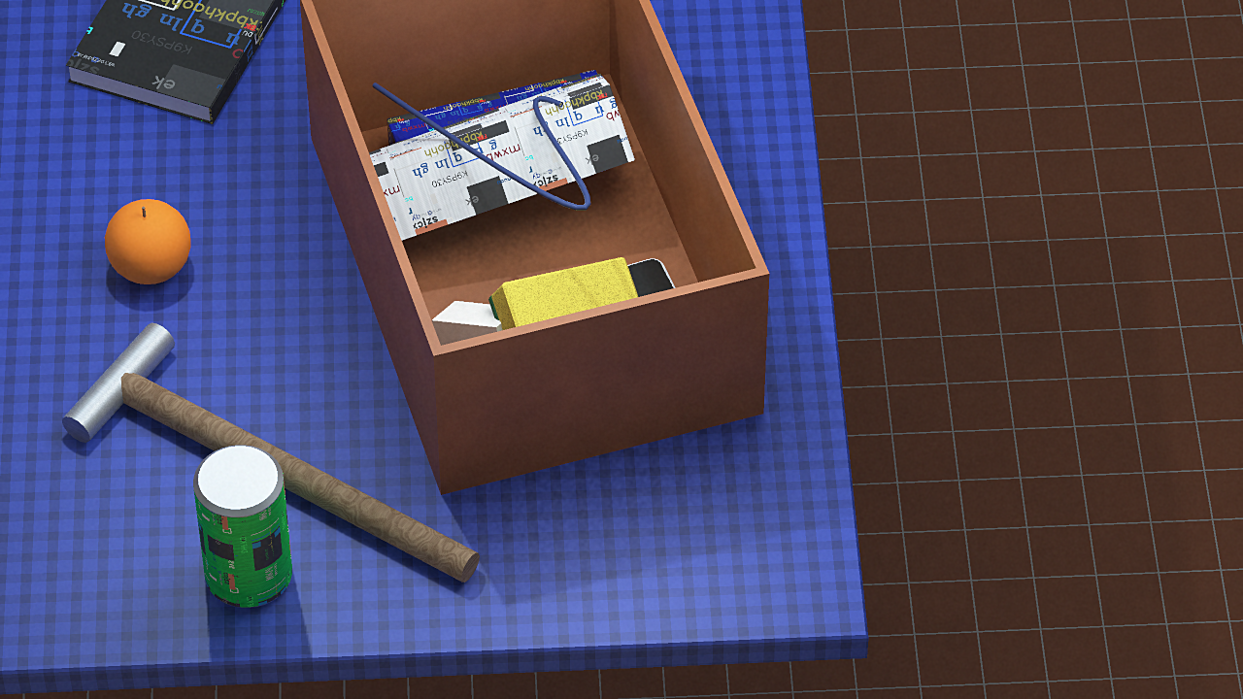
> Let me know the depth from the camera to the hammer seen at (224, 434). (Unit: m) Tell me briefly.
The camera is 3.39 metres from the hammer seen at (224, 434).
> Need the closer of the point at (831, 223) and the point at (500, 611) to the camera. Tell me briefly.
The point at (500, 611), I think.
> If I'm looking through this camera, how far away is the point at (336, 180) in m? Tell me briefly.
The camera is 3.53 metres from the point at (336, 180).
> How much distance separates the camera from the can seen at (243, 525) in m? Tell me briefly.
Around 3.23 metres.
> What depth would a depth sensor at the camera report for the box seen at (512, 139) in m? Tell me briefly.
It's 3.47 metres away.
